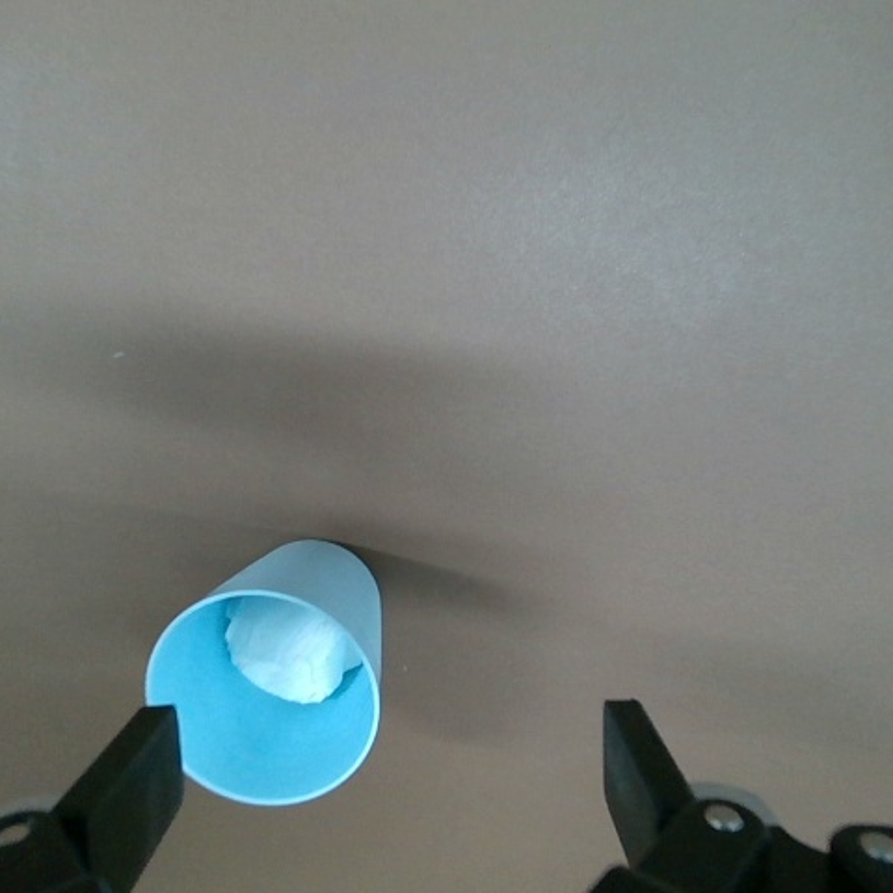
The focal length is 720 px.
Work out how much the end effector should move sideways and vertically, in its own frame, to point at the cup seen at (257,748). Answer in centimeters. left 5.5; down 6.0
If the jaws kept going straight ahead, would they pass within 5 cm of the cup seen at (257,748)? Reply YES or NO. NO
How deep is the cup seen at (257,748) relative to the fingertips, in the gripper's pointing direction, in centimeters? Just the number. 9.1
